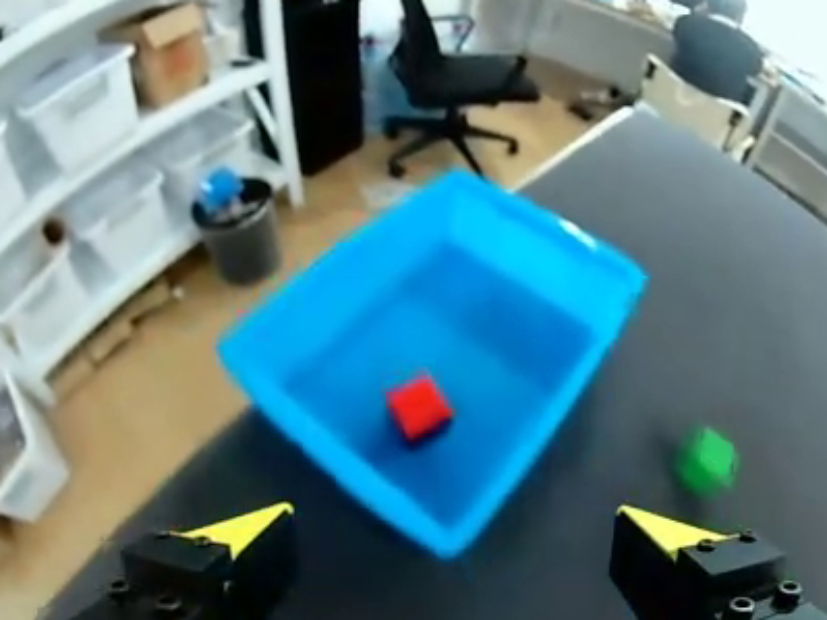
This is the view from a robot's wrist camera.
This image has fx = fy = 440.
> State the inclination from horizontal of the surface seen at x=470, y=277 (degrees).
2 degrees.
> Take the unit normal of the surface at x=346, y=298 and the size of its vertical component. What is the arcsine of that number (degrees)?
4 degrees.
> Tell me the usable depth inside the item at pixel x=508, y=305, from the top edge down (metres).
0.069 meters.
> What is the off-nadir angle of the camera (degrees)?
39 degrees.
